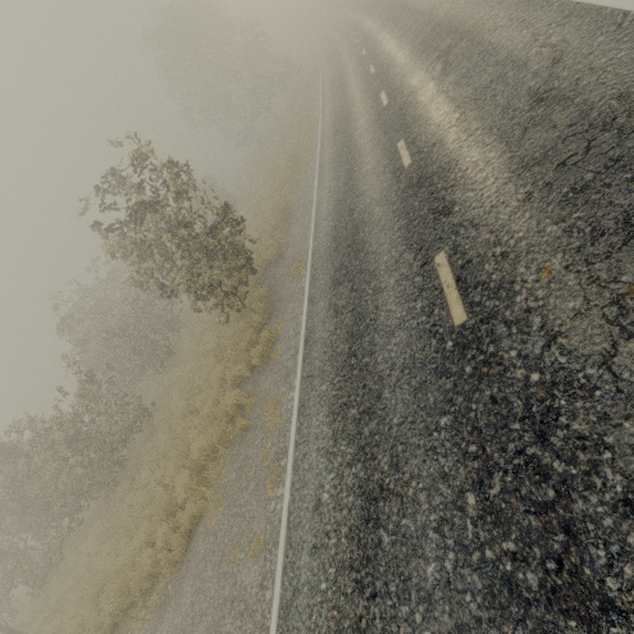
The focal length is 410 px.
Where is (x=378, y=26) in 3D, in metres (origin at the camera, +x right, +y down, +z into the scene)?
(3.08, -15.04, 21.18)

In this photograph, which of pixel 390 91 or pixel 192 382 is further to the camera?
pixel 192 382

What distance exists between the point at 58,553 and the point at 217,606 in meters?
17.1

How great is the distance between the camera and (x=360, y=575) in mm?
4417

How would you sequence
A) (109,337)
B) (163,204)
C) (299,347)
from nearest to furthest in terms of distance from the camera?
(299,347), (163,204), (109,337)

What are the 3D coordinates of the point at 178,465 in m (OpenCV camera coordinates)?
(-3.80, 4.03, 10.96)

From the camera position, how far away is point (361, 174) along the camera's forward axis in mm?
11066

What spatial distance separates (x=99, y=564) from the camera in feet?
41.4

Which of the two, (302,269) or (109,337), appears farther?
(109,337)

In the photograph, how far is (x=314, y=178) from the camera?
16.4 m

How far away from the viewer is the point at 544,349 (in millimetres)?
4039

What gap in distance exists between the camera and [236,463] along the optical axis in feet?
29.1

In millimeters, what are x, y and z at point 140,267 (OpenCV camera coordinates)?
(-5038, -1421, 11204)

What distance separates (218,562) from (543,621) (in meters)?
5.98

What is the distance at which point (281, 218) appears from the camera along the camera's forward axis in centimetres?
1609

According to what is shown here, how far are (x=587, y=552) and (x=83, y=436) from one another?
16.1 metres

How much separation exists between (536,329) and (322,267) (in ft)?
21.0

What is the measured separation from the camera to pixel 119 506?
13956 millimetres

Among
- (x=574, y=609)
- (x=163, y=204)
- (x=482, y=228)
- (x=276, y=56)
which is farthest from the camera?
(x=276, y=56)

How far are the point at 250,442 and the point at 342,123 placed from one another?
13.1 m

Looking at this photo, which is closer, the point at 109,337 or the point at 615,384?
the point at 615,384

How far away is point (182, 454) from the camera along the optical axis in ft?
36.5

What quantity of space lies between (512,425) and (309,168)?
54.7 feet
